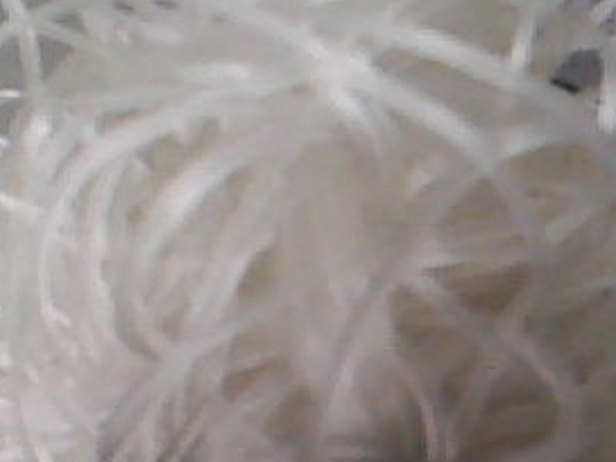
what is distance between the spot at (x=60, y=155) and the spot at (x=388, y=318)
Answer in m. Reply in plain English.
The distance is about 0.044 m.
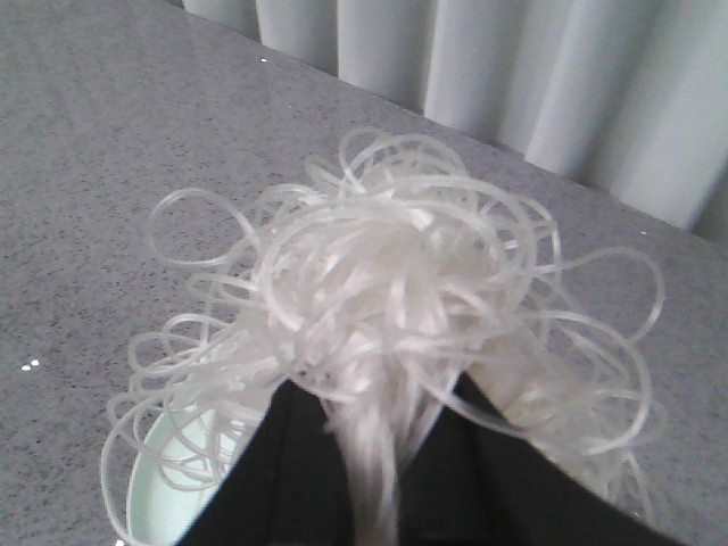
what is distance between the spot at (x=718, y=512) and the spot at (x=342, y=188)
Answer in m. Reply in plain English.
The distance is about 0.379 m.
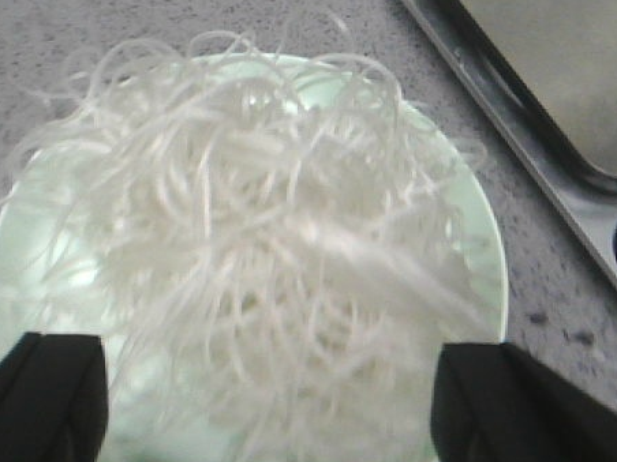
what is distance between the spot at (x=53, y=316) and the spot at (x=382, y=207)
Answer in m. Reply in plain English.
The distance is about 0.124 m.
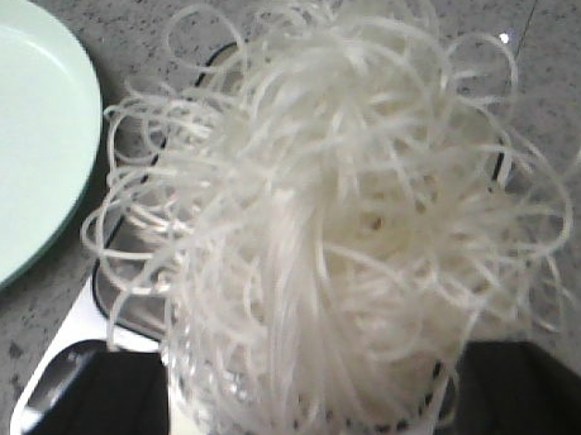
what is distance between the spot at (x=39, y=410) and the spot at (x=267, y=192)
Answer in m. Reply in plain English.
The distance is about 0.132 m.
